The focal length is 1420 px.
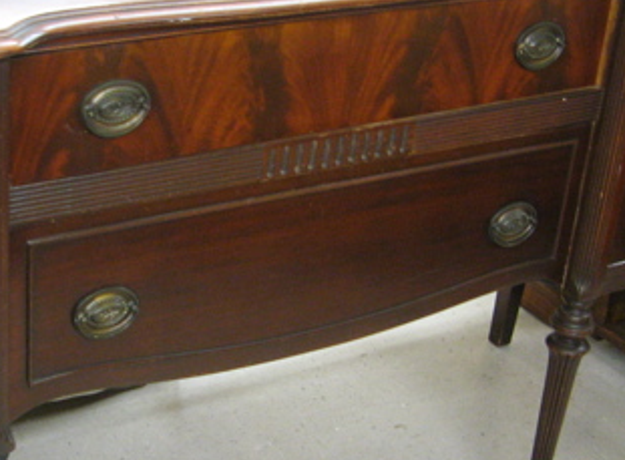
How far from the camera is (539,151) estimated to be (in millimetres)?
1856

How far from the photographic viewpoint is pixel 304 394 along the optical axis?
2.49 metres

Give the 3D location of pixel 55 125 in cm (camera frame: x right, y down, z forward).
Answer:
(-26, -11, 143)

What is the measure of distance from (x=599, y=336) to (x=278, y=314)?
1.19 meters

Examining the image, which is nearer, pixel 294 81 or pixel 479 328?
pixel 294 81

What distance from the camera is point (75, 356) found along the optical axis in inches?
62.0

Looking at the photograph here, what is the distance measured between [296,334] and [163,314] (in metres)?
0.20

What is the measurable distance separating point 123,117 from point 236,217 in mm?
211

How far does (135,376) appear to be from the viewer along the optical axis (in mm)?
1634

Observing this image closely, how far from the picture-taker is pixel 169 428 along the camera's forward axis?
2365 mm

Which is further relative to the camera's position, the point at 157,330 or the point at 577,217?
the point at 577,217

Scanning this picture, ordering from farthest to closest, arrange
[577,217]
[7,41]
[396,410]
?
[396,410] → [577,217] → [7,41]

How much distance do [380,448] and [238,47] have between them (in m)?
1.05

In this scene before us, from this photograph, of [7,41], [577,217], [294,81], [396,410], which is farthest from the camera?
[396,410]

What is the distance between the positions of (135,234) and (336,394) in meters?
1.02

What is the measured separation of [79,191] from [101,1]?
0.20m

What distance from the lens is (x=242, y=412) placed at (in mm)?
2427

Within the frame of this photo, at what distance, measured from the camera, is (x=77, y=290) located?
1534mm

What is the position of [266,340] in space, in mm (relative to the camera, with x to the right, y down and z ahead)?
(-56, 134, 1721)

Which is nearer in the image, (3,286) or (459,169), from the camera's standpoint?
(3,286)

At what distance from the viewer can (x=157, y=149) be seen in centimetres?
151

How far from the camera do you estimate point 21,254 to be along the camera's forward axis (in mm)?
1474

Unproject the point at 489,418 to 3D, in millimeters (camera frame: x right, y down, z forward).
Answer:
(306, 329, 2484)
